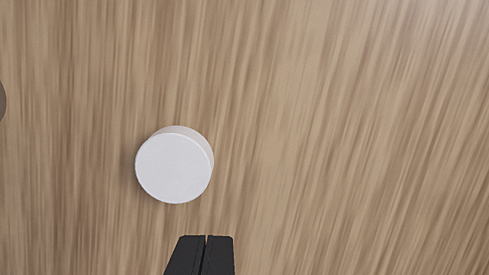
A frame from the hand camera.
**Question:** How far is the cylinder from where the picture was taken?
[a] 6 in
[b] 10 in
**Answer:** b

**Question:** What horizontal-and-vertical displacement aligns the gripper with the spot at (148,248)?
[a] left 3 in, down 5 in
[b] right 3 in, down 5 in
[c] right 3 in, up 5 in
[d] left 3 in, up 5 in
**Answer:** a

**Question:** sideways and vertical correction to aim the gripper at the spot at (189,21)?
[a] left 1 in, up 3 in
[b] left 1 in, down 3 in
[c] right 1 in, up 3 in
[d] right 1 in, down 3 in
**Answer:** a

